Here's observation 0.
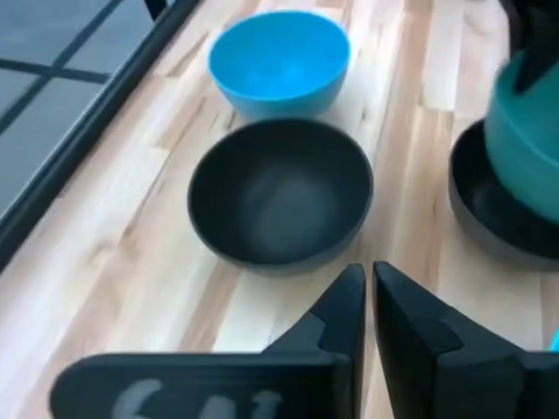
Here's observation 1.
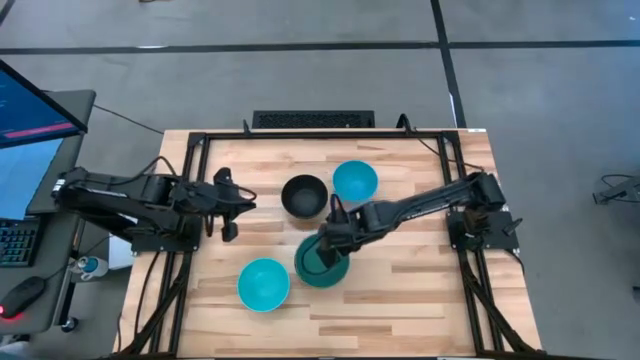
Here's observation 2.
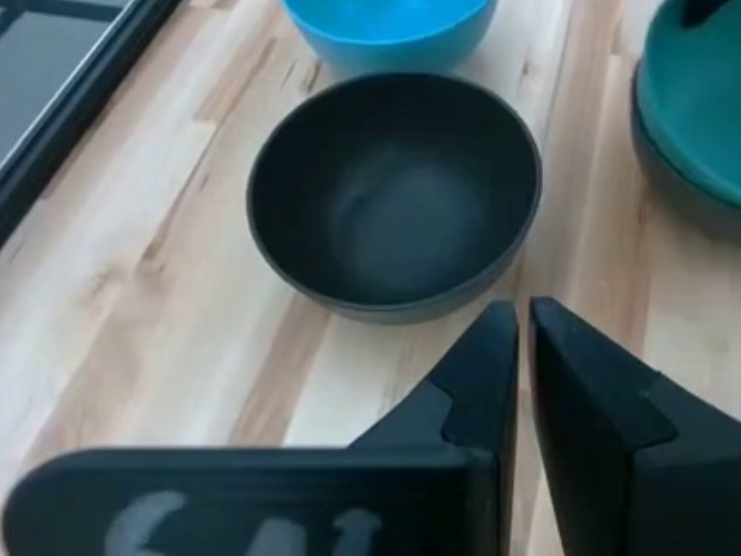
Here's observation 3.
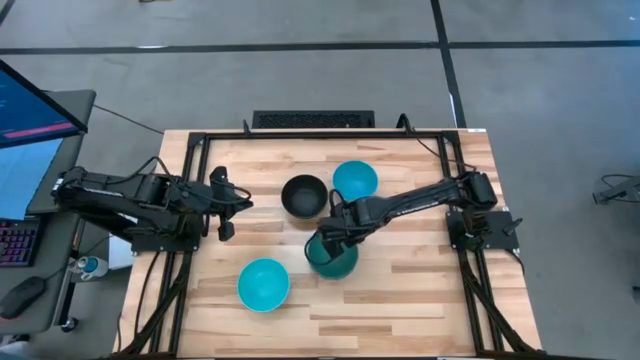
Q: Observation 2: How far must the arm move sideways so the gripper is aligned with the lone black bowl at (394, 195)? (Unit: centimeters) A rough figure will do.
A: Roughly 5 centimetres to the left.
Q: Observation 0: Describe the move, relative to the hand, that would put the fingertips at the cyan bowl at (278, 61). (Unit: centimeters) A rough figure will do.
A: Travel 7 centimetres to the left, 7 centimetres up and 39 centimetres forward.
